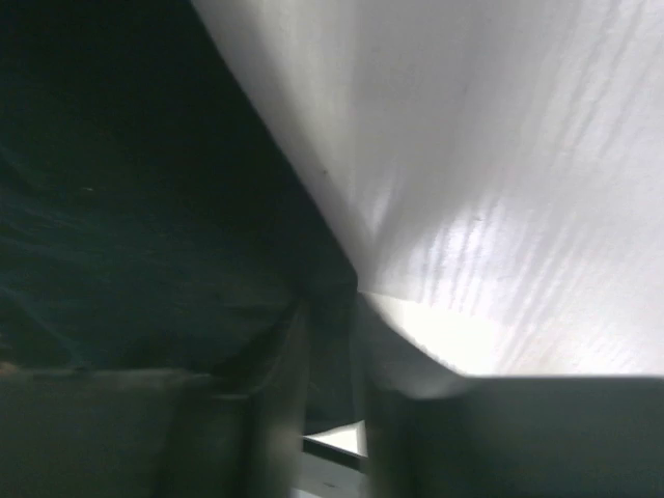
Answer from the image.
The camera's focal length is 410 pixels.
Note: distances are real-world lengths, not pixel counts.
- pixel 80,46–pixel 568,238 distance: 0.140 m
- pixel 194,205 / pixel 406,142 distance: 0.073 m
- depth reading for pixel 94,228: 0.145 m
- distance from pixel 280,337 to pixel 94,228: 0.091 m
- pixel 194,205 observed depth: 0.135 m
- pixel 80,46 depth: 0.102 m
